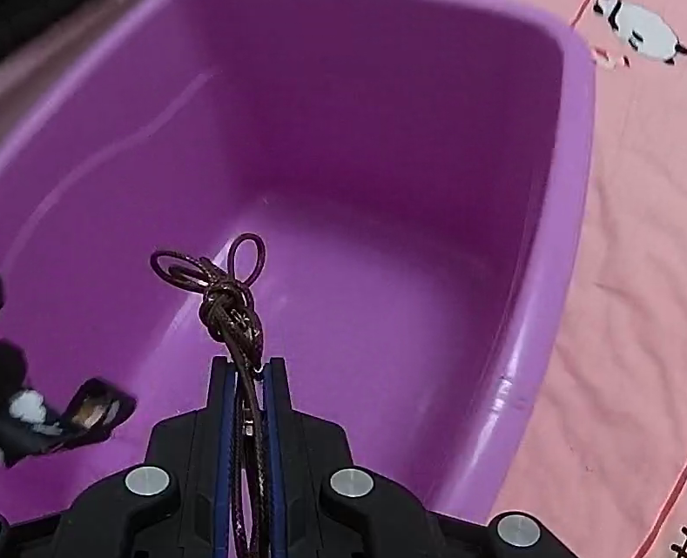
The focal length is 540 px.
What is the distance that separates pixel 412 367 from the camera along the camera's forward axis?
0.339m

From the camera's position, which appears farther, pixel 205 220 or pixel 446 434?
pixel 205 220

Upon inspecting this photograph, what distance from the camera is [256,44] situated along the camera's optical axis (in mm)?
301

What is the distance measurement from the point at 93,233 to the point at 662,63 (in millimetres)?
525

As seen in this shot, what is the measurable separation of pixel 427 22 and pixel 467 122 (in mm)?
62

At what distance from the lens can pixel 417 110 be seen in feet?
0.973

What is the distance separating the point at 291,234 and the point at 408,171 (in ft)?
0.356

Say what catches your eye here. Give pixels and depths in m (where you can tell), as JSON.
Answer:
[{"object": "black printed ribbon band", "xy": [33, 418]}, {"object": "purple plastic tub", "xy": [573, 182], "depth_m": 0.174}, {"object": "thin brown cord bracelet", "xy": [229, 305]}]

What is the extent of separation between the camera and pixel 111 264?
12.14 inches

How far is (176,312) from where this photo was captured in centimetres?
37.4

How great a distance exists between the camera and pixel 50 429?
0.483 ft

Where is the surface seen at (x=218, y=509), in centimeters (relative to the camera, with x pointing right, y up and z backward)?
(-1.7, -3.5, -7.4)

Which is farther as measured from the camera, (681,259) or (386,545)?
(681,259)

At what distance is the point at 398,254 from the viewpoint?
37.9 centimetres

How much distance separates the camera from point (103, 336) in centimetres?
31.7

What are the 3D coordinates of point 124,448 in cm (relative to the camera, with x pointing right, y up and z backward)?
(-14.3, -11.7, -32.5)

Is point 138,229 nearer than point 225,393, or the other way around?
point 225,393
